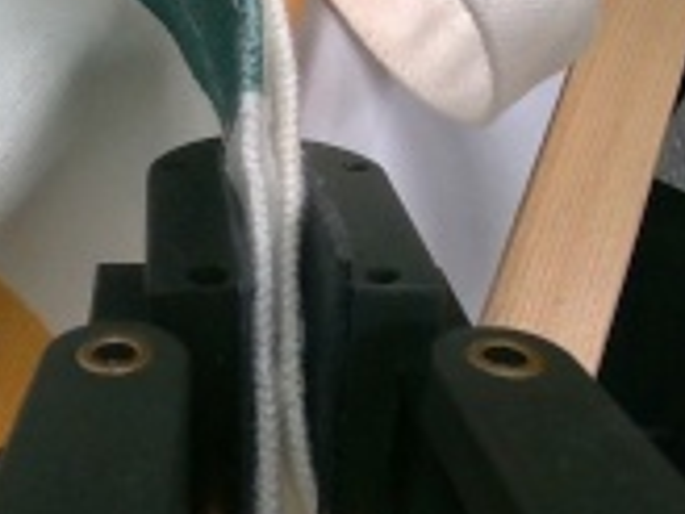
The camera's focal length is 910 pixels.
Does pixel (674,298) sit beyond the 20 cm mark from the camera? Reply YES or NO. YES
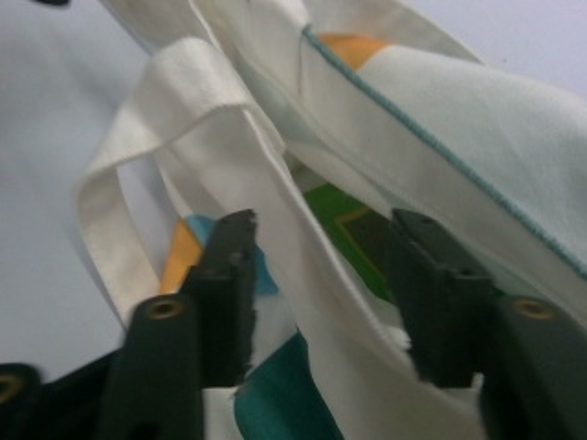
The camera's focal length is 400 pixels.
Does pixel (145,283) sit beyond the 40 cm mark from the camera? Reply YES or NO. NO
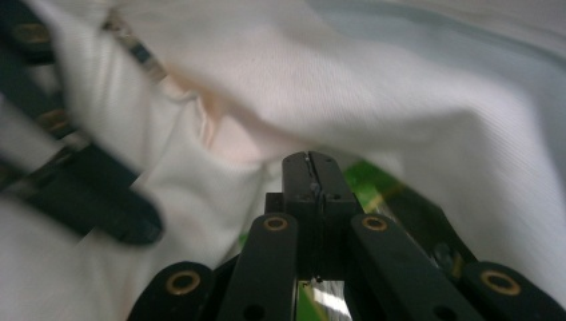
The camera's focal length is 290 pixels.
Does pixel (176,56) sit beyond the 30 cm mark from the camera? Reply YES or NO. NO
